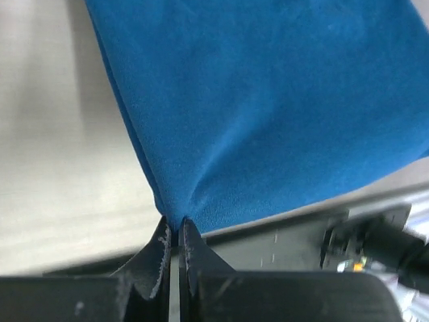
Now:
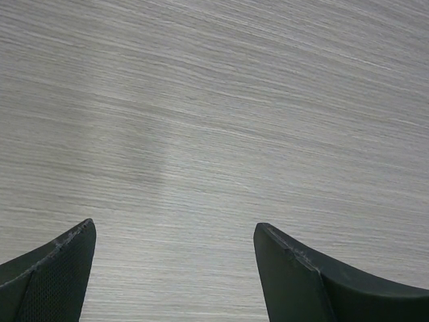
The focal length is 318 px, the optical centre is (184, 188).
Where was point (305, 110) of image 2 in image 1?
out of view
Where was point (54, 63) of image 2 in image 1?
out of view
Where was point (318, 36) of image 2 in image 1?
out of view
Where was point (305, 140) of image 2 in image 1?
out of view
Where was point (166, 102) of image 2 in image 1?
out of view
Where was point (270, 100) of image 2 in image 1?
out of view
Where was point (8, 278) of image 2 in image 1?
on the gripper
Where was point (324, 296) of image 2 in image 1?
on the gripper
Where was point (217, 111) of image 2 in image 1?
out of view
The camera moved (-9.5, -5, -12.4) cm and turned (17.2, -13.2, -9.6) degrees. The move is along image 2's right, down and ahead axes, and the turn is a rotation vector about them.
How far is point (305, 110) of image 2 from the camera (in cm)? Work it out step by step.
In image 1: out of view, so can't triangulate
Depth by eye ≈ 33.4 cm
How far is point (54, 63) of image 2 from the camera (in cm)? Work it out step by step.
In image 1: out of view, so can't triangulate
Depth by eye ≈ 26.8 cm
